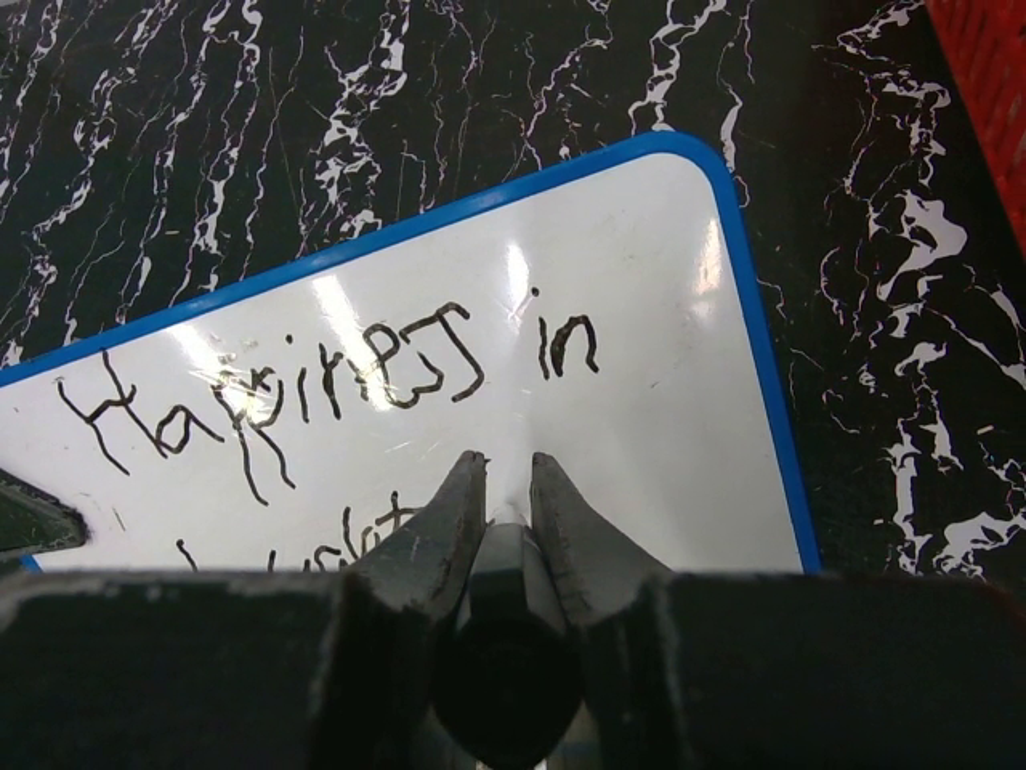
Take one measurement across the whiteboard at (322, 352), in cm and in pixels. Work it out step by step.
Real size ~ 24.4 cm
Edge pixels: (55, 352), (770, 352)
Size in the image = 770 - 55 = 715 px
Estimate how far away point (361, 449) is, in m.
0.219
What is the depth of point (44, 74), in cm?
58.8
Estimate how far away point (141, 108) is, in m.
0.522
